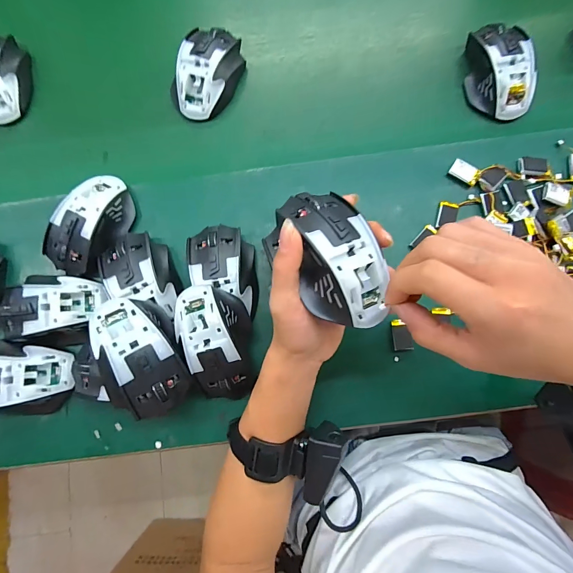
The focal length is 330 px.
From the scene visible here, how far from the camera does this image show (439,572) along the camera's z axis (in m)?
0.268

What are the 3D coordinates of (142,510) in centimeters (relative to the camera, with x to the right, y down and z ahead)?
(-46.7, 72.6, 108.2)

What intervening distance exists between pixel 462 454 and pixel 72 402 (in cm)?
45.1

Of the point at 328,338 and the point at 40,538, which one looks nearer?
the point at 328,338

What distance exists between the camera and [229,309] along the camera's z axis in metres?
0.325

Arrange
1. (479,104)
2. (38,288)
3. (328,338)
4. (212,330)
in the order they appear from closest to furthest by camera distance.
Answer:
(328,338)
(212,330)
(38,288)
(479,104)

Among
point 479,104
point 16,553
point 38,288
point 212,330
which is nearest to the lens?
point 212,330

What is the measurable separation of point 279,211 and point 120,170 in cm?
25.6

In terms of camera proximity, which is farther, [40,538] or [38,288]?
[40,538]

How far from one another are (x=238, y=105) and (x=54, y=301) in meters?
0.310

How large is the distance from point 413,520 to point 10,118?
0.646 metres

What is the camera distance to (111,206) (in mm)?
366

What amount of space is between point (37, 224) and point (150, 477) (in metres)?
0.995

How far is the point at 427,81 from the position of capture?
0.415 metres

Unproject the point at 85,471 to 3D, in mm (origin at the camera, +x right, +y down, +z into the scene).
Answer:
(-666, 610, 1104)

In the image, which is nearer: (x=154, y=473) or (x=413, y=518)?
(x=413, y=518)

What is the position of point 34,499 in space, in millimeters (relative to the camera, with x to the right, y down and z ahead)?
(-831, 702, 1102)

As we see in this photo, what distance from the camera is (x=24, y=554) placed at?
108.1 cm

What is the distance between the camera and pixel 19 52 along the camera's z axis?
1.397 feet

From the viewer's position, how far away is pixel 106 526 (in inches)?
42.37

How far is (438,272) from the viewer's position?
0.607 feet

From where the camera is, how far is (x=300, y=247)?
0.758ft

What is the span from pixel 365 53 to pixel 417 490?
1.677ft
